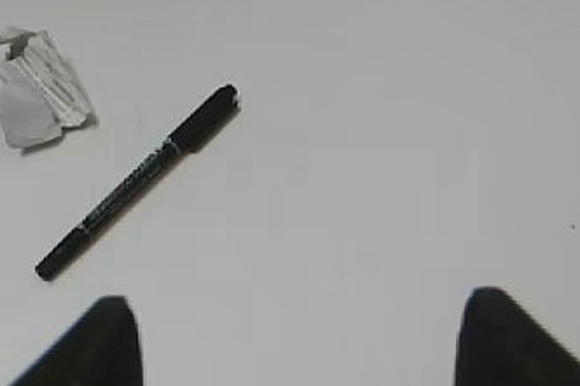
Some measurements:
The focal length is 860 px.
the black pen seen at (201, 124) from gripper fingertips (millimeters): 319
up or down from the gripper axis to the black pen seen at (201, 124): down
